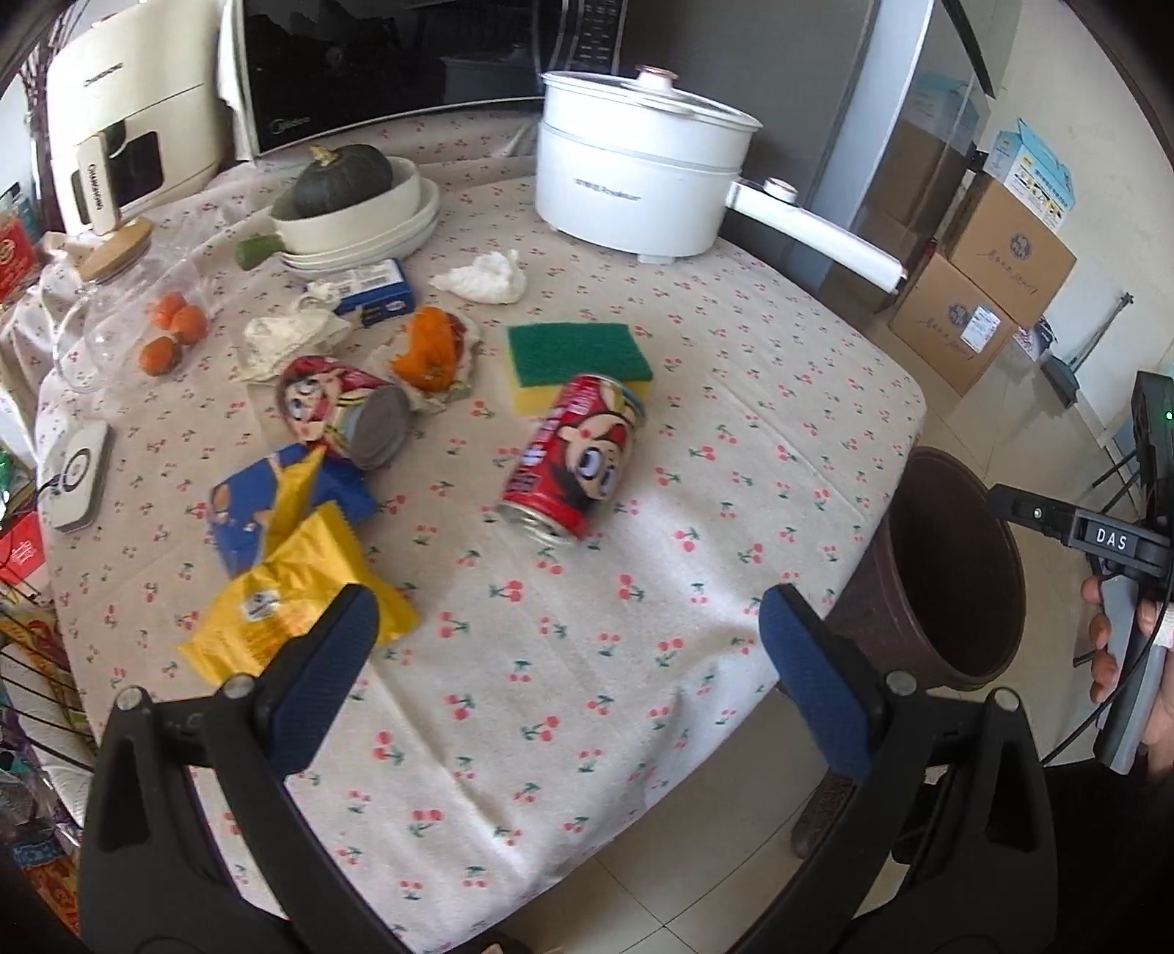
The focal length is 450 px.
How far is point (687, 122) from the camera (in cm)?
30.2
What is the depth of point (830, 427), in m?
0.323
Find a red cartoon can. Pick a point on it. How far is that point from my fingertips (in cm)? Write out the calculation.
Where the fingertips would meet: pixel (566, 579), depth ≈ 13.1 cm
Red cartoon can: pixel (569, 458), depth ≈ 22.0 cm
Ahead = object depth - fingertip depth = 22.0 - 13.1 = 8.9 cm
Right of the fingertips ≈ 0.1 cm
Down from the fingertips ≈ -3.6 cm
Total distance = √(ahead² + right² + down²) = √(8.9² + 0.1² + (-3.6)²) = 9.6 cm
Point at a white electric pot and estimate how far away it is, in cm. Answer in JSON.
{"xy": [638, 183], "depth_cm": 35.9}
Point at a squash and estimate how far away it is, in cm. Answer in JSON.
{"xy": [344, 179], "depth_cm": 30.9}
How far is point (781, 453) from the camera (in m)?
0.296
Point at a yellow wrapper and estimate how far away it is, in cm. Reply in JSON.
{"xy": [293, 595], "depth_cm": 18.3}
